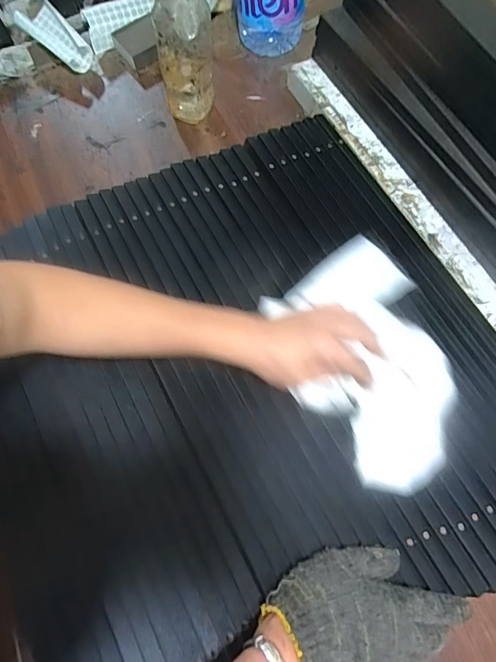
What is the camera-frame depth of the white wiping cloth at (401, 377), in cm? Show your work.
Edges: (321, 261), (420, 490)
True size across the view ≈ 24.7 cm
Size in the image = √((420 - 321)² + (490 - 261)²) = 249 px
Focal length ≈ 410 px
Depth = focal length · true size / size in the image = 410 · 24.7 / 249 = 40.7 cm
